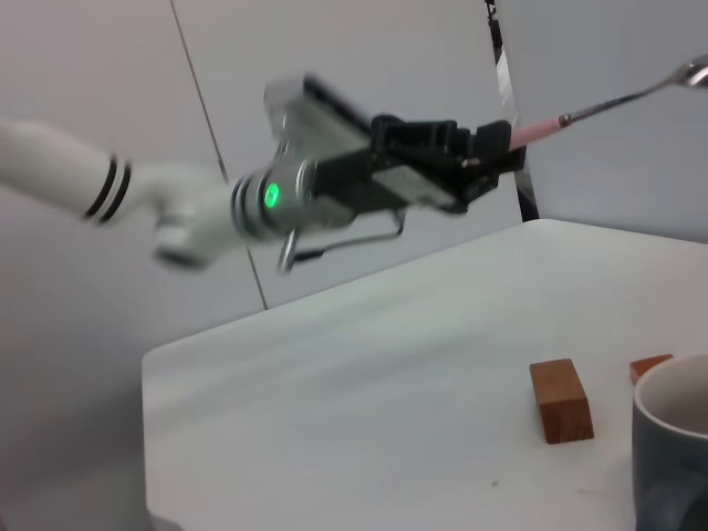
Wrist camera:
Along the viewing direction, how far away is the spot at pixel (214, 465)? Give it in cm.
52.1 cm
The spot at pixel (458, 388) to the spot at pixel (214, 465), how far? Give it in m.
0.201 m
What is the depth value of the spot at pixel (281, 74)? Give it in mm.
837 mm
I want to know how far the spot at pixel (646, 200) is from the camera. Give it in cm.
78.8 cm
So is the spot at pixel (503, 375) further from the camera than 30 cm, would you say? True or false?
True
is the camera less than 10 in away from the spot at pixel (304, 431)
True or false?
False
